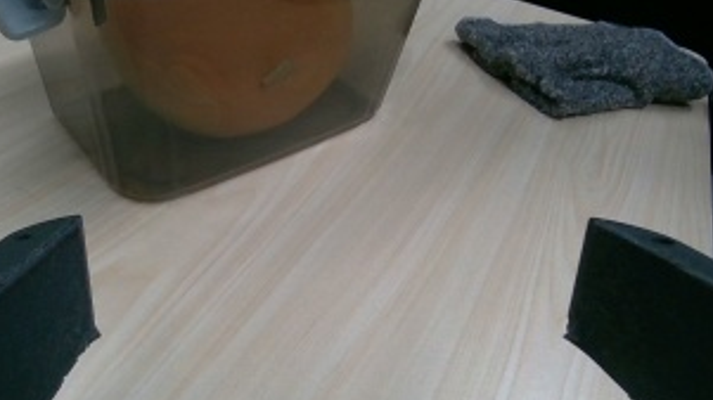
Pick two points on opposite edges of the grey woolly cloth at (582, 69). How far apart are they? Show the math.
Real span: about 17.9 cm
Endpoints: (480, 66), (712, 74)
Apparent span = sqrt((712 - 480)^2 + (74 - 66)^2) = 232 px
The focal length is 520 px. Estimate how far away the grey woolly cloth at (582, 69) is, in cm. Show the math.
Depth = focal length * real span / apparent span = 520 * 17.9 / 232 = 40.1 cm
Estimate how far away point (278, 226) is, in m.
0.27
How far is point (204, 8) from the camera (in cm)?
21.3
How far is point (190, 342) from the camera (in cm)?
21.7
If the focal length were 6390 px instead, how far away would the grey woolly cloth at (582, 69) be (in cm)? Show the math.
Depth = focal length * real span / apparent span = 6390 * 17.9 / 232 = 493.0 cm
